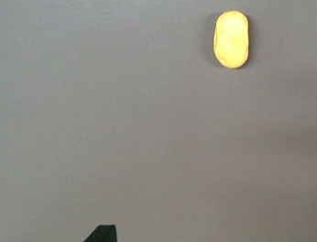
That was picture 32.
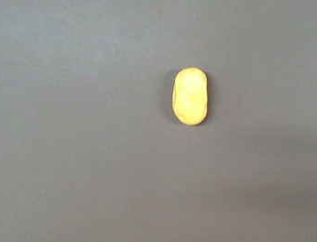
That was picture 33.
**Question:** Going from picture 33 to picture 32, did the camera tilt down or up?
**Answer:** Down

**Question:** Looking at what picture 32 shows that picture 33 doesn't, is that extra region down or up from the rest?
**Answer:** Down

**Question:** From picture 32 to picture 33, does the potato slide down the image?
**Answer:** Yes

